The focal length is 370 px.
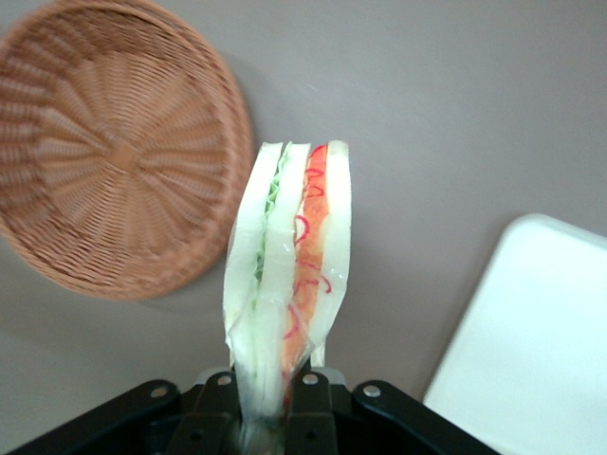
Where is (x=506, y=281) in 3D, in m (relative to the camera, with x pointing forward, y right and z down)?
(0.393, 0.216, 0.052)

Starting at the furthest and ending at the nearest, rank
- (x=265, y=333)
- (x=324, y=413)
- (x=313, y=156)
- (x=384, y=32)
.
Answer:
(x=384, y=32) → (x=313, y=156) → (x=265, y=333) → (x=324, y=413)

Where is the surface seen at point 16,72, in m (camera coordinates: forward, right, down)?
(0.367, -0.289, -0.160)

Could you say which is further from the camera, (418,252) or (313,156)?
(418,252)

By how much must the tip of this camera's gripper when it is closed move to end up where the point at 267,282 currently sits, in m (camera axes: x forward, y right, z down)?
(-0.021, -0.003, -0.033)

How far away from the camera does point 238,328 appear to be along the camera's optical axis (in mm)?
132

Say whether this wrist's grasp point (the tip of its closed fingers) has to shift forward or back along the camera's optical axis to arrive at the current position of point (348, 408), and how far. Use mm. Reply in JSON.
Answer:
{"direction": "back", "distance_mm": 54}

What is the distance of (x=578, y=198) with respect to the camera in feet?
1.232

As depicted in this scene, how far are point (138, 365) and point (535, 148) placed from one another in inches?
20.13

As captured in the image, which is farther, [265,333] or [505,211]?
[505,211]

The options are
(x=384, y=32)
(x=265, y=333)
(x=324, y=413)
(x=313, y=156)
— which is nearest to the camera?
(x=324, y=413)

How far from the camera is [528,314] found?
1.301 ft

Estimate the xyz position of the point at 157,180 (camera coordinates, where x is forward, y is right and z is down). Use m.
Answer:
(0.396, -0.160, -0.056)

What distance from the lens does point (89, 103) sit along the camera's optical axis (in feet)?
1.288

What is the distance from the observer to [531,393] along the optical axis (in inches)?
16.11

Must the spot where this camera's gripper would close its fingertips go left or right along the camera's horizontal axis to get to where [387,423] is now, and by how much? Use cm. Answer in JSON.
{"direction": "right", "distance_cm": 3.3}

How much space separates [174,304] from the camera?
0.434 m

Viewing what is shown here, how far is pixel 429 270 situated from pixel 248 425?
0.322 metres

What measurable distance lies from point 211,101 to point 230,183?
8.7 centimetres

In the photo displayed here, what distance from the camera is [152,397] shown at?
0.105 metres

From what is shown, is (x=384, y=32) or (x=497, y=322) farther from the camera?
(x=497, y=322)

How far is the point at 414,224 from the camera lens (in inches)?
15.55

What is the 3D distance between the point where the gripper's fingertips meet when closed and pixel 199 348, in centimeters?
31.2

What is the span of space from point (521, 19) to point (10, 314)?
66.1 centimetres

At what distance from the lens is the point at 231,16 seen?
0.377 meters

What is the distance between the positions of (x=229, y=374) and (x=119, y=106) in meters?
0.367

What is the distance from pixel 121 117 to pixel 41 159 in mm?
108
